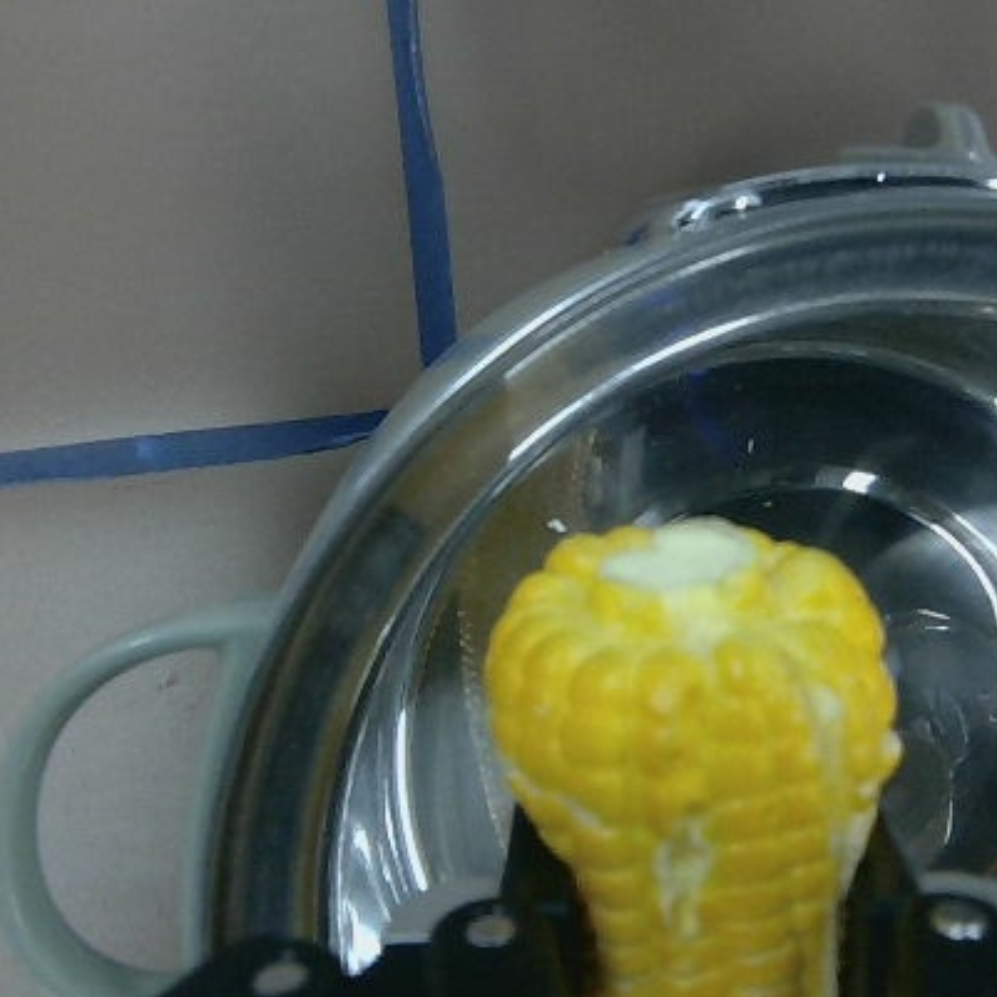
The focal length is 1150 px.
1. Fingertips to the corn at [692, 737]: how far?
~4.2 centimeters.
